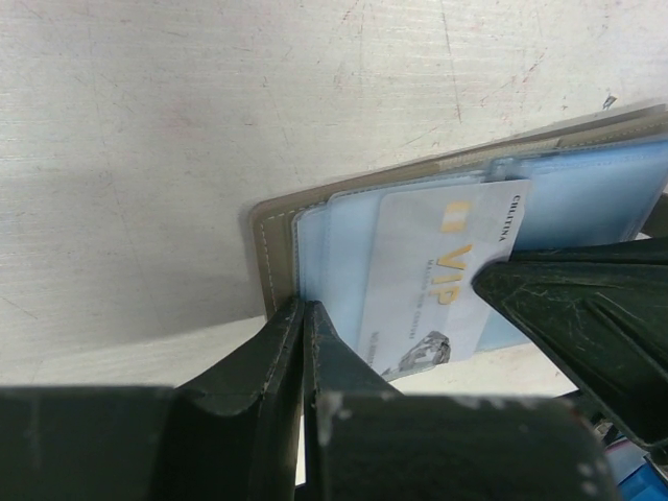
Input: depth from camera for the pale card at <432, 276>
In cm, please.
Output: Approximately 16.0cm
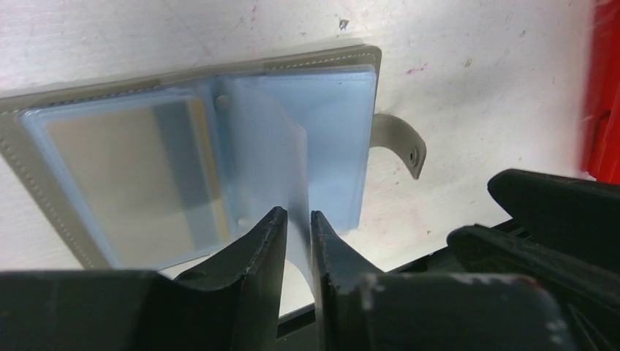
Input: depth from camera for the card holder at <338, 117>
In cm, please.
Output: Approximately 14.4cm
